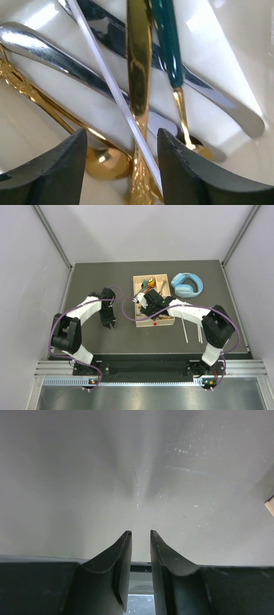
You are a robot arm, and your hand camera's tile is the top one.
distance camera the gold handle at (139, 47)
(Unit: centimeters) The camera is 16.9 centimeters from the gold handle at (139, 47).
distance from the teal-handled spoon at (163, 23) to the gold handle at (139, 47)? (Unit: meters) ~0.023 meters
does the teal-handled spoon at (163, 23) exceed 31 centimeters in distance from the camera No.
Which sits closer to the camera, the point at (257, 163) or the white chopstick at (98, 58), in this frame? Looks like the white chopstick at (98, 58).
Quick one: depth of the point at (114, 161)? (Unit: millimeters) About 194 millimeters.
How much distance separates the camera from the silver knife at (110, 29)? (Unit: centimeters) The camera is 16.3 centimeters from the silver knife at (110, 29).
